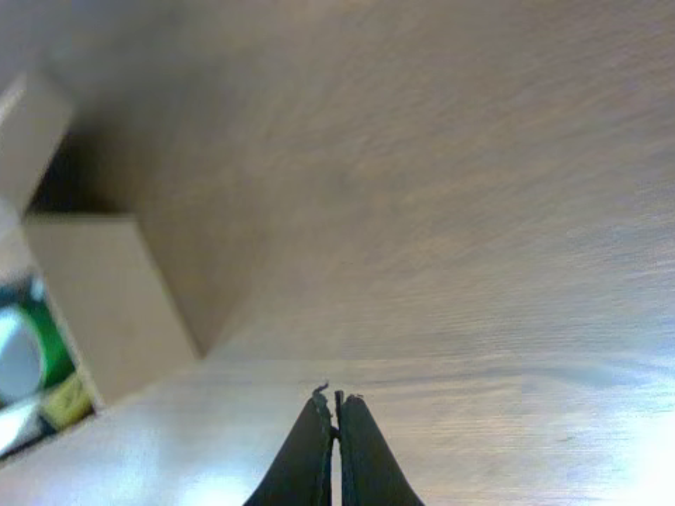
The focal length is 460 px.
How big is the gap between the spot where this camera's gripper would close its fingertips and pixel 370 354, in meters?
0.238

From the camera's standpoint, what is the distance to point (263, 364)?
14.13 inches

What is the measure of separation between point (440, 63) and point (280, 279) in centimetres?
18.7

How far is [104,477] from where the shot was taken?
0.428 metres

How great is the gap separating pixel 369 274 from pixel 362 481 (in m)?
0.263

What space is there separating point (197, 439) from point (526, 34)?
0.391m

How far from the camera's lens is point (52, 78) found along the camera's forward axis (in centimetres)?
40.4

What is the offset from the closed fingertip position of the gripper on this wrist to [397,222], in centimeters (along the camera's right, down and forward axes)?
(4.1, -5.5, 21.8)

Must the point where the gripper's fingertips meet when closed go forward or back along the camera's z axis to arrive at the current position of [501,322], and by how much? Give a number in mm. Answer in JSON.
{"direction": "forward", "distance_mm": 202}

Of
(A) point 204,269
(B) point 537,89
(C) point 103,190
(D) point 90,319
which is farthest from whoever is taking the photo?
(C) point 103,190

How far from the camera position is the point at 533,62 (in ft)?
0.905

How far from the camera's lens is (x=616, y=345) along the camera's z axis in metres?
0.275

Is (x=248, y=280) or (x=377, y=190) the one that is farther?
(x=248, y=280)

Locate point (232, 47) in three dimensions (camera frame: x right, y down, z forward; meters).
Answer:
(-0.079, -0.155, 0.342)

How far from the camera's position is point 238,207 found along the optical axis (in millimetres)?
353

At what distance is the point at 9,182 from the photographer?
303mm

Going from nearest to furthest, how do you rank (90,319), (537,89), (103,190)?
(537,89), (90,319), (103,190)

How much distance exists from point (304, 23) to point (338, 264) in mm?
174

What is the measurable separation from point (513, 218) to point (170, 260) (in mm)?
268

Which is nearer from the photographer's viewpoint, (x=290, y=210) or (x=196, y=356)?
(x=290, y=210)

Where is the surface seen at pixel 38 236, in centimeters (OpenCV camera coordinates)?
(-20.1, -1.1, 30.4)

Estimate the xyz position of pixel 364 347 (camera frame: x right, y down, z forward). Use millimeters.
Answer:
(20, 68, 330)

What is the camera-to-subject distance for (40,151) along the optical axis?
13.12 inches

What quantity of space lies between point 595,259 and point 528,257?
1.50 inches

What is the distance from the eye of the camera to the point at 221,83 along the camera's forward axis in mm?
348

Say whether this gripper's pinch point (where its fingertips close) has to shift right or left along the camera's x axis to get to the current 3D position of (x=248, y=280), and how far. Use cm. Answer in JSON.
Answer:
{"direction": "left", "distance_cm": 6.9}

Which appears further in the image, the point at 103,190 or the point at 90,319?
the point at 103,190
